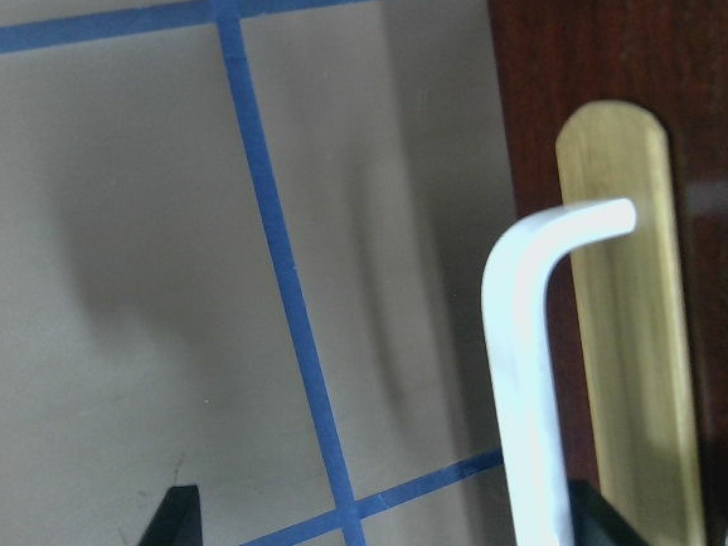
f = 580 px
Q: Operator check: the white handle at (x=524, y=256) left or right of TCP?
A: It's right for the white handle at (x=524, y=256).
